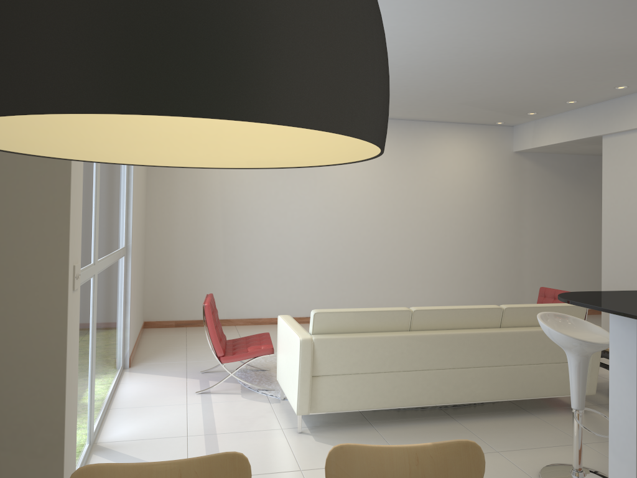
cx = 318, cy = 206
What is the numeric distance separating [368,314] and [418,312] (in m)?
0.41

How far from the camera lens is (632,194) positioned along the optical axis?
687cm

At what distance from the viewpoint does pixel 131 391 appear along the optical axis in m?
5.02

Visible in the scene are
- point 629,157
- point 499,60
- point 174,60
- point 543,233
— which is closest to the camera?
point 174,60

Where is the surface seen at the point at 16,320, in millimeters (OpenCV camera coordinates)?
(-1174, 444, 2141)

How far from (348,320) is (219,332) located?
5.16 feet

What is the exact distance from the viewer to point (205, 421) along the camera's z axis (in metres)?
4.31

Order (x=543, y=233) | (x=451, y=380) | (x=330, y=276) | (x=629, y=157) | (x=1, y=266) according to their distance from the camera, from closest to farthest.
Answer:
(x=1, y=266), (x=451, y=380), (x=629, y=157), (x=330, y=276), (x=543, y=233)

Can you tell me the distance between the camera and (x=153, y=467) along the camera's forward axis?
1640 millimetres

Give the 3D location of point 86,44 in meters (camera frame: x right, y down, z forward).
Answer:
(-0.21, -0.15, 0.51)

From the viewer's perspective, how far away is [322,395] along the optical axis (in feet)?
13.4

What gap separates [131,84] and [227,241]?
7.71 meters

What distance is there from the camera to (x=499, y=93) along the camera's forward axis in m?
6.86

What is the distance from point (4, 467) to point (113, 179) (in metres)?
2.93

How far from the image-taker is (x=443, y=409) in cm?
466

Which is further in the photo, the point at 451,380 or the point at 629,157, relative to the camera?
the point at 629,157

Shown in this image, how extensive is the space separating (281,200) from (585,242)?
538cm

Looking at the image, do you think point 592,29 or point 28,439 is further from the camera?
point 592,29

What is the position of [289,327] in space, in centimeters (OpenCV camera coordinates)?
(-23, 96, 437)

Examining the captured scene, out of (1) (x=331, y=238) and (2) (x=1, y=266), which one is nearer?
(2) (x=1, y=266)

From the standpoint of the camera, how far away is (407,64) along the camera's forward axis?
5655 millimetres

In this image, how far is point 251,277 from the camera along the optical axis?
26.8ft

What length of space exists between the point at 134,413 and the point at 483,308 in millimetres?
2927
